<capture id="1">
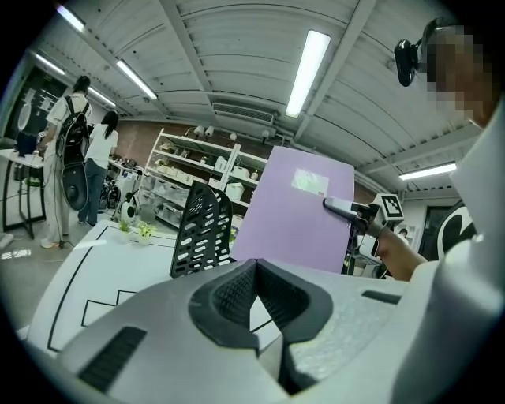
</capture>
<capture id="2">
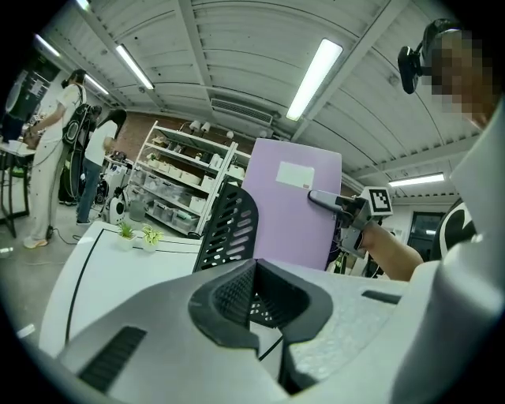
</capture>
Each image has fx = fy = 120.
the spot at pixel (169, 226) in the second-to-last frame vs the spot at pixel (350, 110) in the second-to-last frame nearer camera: The spot at pixel (350, 110) in the second-to-last frame.
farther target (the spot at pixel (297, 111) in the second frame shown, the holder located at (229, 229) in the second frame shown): The spot at pixel (297, 111) in the second frame shown.
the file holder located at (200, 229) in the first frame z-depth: 0.29 m.
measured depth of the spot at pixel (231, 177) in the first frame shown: 2.31 m.
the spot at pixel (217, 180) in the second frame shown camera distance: 2.07 m.
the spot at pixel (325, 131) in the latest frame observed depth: 2.02 m.
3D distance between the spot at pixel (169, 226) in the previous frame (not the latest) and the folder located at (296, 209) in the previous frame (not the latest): 2.87 m.
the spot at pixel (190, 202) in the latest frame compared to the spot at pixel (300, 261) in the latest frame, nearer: The spot at pixel (300, 261) in the latest frame.
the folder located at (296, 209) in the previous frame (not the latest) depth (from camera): 0.27 m.
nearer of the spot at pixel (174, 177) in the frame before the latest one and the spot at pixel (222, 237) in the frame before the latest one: The spot at pixel (222, 237) in the frame before the latest one.
